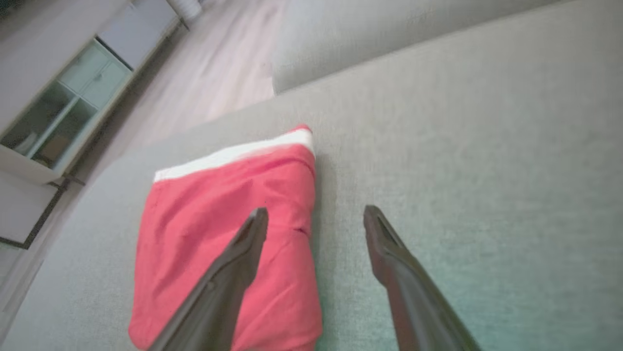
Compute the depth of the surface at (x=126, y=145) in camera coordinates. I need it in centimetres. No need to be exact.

Depth: 159 centimetres.

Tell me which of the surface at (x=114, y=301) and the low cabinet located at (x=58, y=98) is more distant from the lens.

The low cabinet located at (x=58, y=98), I'd say.

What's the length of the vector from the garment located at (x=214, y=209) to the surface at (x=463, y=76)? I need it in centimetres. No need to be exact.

Best guess: 23 centimetres.

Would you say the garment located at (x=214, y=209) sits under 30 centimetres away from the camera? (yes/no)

yes

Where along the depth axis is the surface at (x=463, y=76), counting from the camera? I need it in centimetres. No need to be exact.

Estimated at 20 centimetres.

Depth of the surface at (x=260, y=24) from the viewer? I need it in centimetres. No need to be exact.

It's 160 centimetres away.

